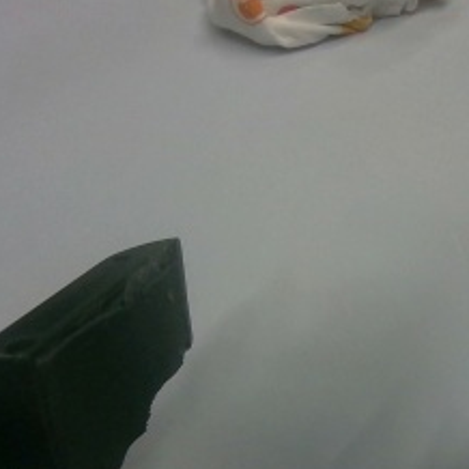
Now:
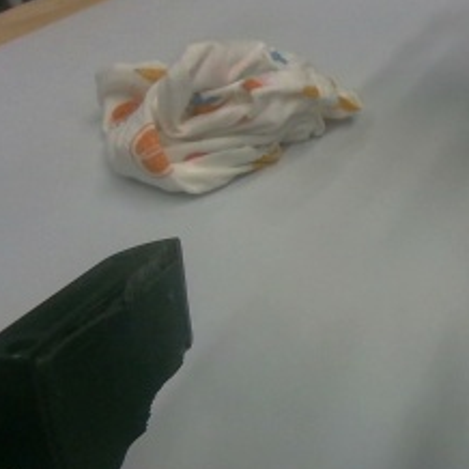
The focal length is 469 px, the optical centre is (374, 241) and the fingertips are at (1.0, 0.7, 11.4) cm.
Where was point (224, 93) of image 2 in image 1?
out of view
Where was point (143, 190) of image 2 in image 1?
[235, 42]
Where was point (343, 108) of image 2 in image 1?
out of view
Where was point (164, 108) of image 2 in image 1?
out of view
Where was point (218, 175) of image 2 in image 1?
[309, 31]
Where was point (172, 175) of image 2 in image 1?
[266, 22]
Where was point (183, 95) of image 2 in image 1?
out of view
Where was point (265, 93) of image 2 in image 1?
out of view
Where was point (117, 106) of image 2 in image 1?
out of view
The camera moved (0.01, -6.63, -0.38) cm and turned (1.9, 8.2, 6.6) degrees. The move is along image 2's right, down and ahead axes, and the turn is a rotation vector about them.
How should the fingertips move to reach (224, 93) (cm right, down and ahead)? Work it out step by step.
In image 1: out of view, so can't triangulate
Depth ≈ 25.3 cm
Right of the camera = (x - centre x) × depth / focal length = (224 - 374) × 25.3 / 469 = -8.1 cm
Down from the camera = (y - centre y) × depth / focal length = (93 - 241) × 25.3 / 469 = -8.0 cm
Offset = (right, down, depth) - fingertips = (-8.1, -8.0, 25.3) - (1.0, 0.7, 11.4) = (-9.1, -8.7, 13.9) cm
Would the fingertips close on that exact spot? no
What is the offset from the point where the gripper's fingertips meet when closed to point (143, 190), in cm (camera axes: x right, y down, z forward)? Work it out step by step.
In image 1: (235, 42)
Lens distortion: small
Corrected for the turn = (235, 42) rotated by (-1.9, -8.2, -6.6) degrees = (138, 71)
Shift in y = 71 - 190 = -119 px
Pixels from centre = 71 - 241 = -170 px
Depth = (focal length × move down - pixels from centre × move ahead) / shift = (469 × (-6.63) - (-170) × (-0.38)) / (-119) = (-3109.47 - 64.6) / (-119) = -3174.07 / (-119) = 26.7 cm
Right of the camera = (x - centre x) × depth / focal length = (143 - 374) × 26.7 / 469 = -13.2 cm
Down from the camera = (y - centre y) × depth / focal length = (190 - 241) × 26.7 / 469 = -2.9 cm
Offset = (right, down, depth) - fingertips = (-13.2, -2.9, 26.7) - (1.0, 0.7, 11.4) = (-14.2, -3.6, 15.3) cm
Would the fingertips close on that exact spot? no
